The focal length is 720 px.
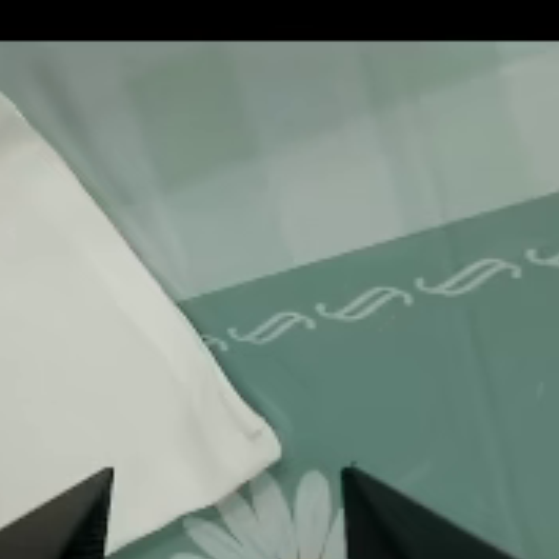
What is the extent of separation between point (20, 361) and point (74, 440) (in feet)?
0.138

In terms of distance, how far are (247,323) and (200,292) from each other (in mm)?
22

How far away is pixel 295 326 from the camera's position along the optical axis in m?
0.273

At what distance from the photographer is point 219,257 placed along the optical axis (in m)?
0.275

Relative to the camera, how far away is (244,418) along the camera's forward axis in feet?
0.931

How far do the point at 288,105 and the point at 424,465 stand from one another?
13.9 cm

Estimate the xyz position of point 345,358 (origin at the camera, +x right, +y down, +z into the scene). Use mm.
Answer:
(25, 29, 269)

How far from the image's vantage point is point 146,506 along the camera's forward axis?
0.997 feet

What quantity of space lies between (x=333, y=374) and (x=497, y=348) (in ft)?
0.191

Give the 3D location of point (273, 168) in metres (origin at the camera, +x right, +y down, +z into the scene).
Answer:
(-0.002, -0.039, 0.263)

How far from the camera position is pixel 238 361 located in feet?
0.921

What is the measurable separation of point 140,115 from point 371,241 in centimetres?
9.7

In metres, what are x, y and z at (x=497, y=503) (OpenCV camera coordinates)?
(0.079, 0.082, 0.265)

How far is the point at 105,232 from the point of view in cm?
28.4

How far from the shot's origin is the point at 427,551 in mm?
139

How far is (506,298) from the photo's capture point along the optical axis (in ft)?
0.826

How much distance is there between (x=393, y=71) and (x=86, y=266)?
137 millimetres

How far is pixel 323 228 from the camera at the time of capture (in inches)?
10.36
